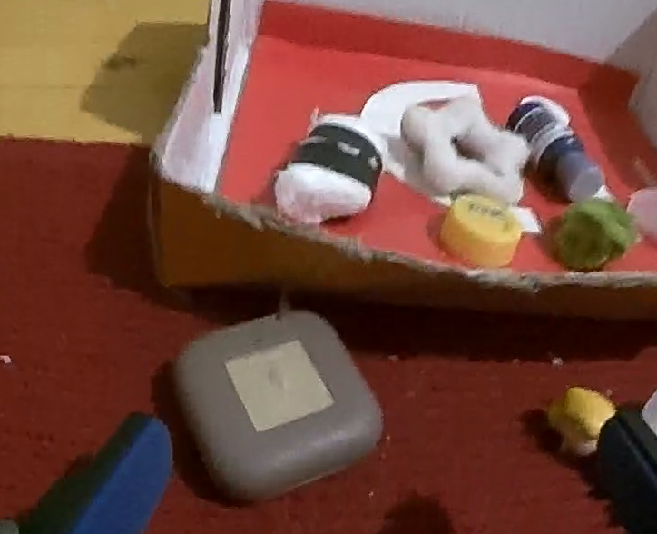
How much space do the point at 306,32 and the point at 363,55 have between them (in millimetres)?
37

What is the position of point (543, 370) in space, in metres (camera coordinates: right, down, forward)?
(0.072, 0.035, 0.176)

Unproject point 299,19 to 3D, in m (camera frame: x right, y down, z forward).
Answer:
(-0.019, -0.144, 0.302)

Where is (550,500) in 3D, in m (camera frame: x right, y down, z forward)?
(0.063, 0.068, 0.142)

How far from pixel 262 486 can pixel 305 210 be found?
96 mm

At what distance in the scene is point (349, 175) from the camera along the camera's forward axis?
191 millimetres

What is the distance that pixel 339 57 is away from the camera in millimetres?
309

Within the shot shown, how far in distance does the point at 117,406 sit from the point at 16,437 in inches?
1.26

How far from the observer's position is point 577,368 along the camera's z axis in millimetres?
179

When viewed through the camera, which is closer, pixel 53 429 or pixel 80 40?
pixel 53 429

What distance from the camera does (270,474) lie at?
0.126 m

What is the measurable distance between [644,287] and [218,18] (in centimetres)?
20.0

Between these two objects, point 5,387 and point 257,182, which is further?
point 257,182

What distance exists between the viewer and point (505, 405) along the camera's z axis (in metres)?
0.165

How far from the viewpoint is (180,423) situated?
0.146m

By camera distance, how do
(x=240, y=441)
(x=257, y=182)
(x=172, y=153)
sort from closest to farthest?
(x=240, y=441)
(x=172, y=153)
(x=257, y=182)

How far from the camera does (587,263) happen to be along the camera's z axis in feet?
0.669

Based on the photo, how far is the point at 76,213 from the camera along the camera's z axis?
0.644 ft

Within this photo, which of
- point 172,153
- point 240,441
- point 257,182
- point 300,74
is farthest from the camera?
point 300,74

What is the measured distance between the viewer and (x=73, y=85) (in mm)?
266

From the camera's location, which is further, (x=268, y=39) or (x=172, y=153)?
(x=268, y=39)

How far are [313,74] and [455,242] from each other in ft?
0.472

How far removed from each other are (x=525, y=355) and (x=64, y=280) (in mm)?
158
